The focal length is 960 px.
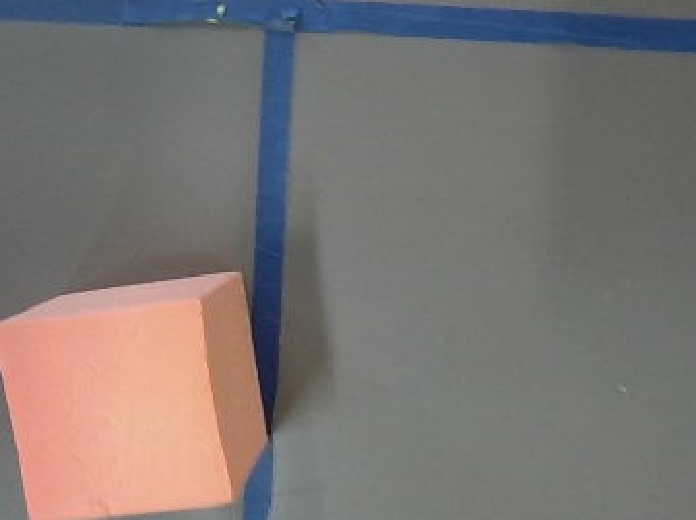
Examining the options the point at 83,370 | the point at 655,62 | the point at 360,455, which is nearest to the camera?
the point at 83,370

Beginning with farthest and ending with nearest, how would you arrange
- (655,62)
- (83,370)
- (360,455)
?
1. (360,455)
2. (655,62)
3. (83,370)

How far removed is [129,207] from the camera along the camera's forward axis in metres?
0.317

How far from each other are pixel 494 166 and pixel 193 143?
0.097 meters

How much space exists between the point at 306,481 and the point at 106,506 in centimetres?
8.0

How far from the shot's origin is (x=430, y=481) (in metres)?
0.323

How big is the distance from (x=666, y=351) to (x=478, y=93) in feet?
0.342

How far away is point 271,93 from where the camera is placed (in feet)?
1.014

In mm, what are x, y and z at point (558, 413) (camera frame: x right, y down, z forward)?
(71, 52, 318)

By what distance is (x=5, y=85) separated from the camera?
31.4cm

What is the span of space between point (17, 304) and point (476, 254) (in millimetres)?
154

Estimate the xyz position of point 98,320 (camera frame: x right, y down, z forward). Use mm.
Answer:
(-68, 17, 261)

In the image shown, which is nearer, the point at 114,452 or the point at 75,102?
the point at 114,452

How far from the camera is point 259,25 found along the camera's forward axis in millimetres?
306

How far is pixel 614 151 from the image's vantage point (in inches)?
12.02

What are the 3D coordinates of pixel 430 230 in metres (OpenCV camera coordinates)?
(0.027, -0.010, 0.312)

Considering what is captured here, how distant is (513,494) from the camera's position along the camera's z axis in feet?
1.057

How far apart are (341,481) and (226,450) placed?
7.1cm

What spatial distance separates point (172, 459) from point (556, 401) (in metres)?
0.130

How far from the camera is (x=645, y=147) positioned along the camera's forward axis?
304mm

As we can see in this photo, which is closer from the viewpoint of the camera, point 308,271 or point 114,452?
point 114,452

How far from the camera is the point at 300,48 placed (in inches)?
12.07

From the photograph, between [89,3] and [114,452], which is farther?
[89,3]
